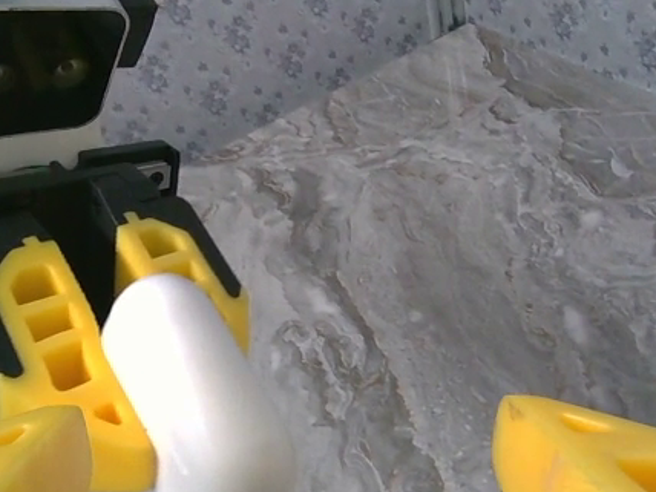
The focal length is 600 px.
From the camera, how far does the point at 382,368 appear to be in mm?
456

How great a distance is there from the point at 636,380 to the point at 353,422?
0.187 m

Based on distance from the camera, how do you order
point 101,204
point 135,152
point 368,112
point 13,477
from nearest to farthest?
1. point 13,477
2. point 101,204
3. point 135,152
4. point 368,112

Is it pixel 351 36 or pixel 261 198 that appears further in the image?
pixel 351 36

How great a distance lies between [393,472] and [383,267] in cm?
18.0

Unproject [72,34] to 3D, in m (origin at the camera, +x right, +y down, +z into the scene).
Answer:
(-0.061, -0.050, 0.135)

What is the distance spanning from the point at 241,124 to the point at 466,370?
19.34 inches

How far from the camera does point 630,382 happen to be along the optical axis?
0.407m

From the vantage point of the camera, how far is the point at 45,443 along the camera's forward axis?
0.256 ft

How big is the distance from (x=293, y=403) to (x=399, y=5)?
1.957ft

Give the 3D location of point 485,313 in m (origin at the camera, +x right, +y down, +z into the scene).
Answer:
(0.119, 0.051, 0.470)

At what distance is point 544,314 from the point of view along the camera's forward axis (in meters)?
0.458

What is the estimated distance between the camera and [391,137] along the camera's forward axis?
0.661 m

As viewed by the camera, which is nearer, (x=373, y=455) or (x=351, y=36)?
(x=373, y=455)

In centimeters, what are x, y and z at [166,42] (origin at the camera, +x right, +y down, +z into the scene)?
(-19.3, -24.4, 68.8)

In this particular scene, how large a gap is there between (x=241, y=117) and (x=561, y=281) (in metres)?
0.479

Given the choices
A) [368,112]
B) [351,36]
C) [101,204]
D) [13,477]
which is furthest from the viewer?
[351,36]

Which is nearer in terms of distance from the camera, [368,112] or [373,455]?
[373,455]

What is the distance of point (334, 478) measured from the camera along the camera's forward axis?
40.5cm

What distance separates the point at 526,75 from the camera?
682mm

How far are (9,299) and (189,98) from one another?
646 mm

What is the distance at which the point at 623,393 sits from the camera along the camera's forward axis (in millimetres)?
404

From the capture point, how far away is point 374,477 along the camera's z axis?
400 millimetres
